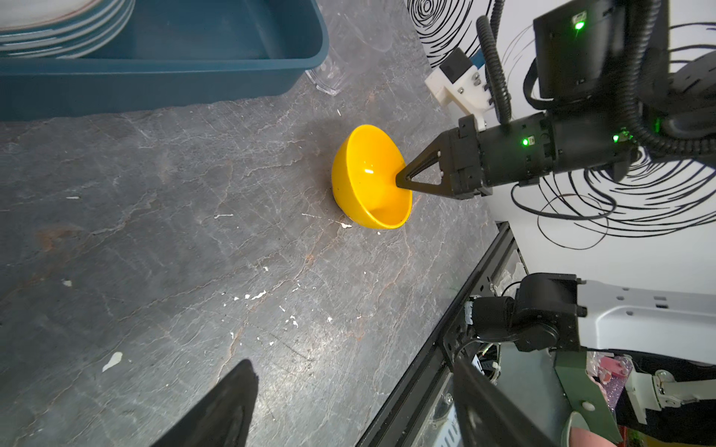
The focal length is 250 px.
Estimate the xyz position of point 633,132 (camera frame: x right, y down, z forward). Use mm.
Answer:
(209, -67, 188)

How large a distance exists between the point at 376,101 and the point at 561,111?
10.08 inches

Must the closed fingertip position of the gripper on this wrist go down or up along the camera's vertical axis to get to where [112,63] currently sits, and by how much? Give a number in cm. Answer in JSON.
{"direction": "up", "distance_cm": 13.4}

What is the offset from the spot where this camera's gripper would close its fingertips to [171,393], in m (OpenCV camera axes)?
(-0.129, 0.059, 0.082)

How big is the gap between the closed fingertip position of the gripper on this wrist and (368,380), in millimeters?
214

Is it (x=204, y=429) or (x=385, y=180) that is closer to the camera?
(x=204, y=429)

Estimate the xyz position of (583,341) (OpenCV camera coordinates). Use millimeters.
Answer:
(260, 122, 286)

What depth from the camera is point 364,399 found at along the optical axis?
0.883 feet

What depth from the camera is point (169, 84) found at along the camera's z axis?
16.8 cm

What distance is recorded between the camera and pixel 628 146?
0.644 feet

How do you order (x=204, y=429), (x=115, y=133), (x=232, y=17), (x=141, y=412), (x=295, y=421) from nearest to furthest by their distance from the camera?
(x=204, y=429)
(x=141, y=412)
(x=115, y=133)
(x=295, y=421)
(x=232, y=17)

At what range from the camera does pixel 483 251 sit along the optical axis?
51.5 centimetres

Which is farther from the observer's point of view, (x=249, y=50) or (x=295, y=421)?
(x=249, y=50)

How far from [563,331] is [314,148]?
0.360 m

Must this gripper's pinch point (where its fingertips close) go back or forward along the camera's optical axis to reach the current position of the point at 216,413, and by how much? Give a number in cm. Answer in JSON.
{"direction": "back", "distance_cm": 2.6}

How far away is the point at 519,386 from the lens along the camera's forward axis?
475 mm

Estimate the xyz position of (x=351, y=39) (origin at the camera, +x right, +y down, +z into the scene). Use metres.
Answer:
(-0.006, -0.281, 0.400)

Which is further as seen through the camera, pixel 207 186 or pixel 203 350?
pixel 207 186

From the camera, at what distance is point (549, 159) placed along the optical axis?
22.1cm

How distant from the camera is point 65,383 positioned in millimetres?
148

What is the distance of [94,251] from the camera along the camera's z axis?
0.554 ft

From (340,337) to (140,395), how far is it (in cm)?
16.3

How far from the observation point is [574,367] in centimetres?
56.8

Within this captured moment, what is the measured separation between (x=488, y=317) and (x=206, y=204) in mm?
397

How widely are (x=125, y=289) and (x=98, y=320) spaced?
2.1 centimetres

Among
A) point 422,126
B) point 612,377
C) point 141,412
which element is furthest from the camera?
point 612,377

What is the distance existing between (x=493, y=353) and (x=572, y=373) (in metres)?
0.314
